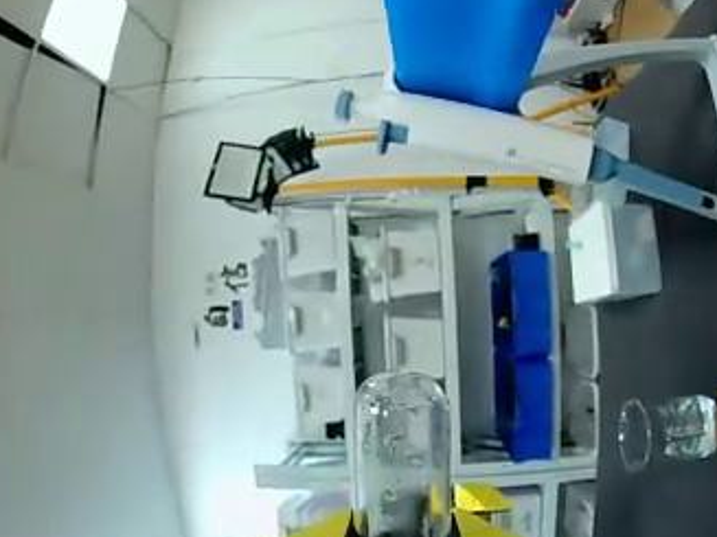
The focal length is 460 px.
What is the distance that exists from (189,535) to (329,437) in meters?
1.335

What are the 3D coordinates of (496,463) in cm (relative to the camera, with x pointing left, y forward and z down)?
(-56.0, 170.5, 78.7)

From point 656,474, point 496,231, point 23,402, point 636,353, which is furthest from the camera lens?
point 496,231

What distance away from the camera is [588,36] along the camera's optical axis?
2.160 m

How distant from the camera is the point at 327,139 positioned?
2.036 meters

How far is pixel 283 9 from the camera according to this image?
266.3cm

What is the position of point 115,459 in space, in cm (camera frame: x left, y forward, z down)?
(131.0, 204.1, 93.1)

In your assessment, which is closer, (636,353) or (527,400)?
(636,353)

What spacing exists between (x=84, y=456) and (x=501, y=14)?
7.774ft

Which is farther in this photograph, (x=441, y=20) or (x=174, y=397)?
(x=174, y=397)

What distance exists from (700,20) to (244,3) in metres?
3.106

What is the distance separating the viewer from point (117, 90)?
226.3 cm

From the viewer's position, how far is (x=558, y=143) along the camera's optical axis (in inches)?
9.07

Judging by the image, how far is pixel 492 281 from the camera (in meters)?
2.242

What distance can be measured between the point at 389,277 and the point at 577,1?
1.631 m

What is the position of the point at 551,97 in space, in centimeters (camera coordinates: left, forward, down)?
(-102.0, 227.8, -98.1)

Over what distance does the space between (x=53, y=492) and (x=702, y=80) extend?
2.377 meters

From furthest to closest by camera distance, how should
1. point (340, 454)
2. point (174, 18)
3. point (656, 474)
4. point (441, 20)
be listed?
point (174, 18), point (340, 454), point (656, 474), point (441, 20)

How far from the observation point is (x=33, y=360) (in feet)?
5.310

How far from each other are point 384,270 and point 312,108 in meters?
1.238

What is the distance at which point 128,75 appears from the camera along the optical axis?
2.357 m

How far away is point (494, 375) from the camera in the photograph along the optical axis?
223.3 centimetres
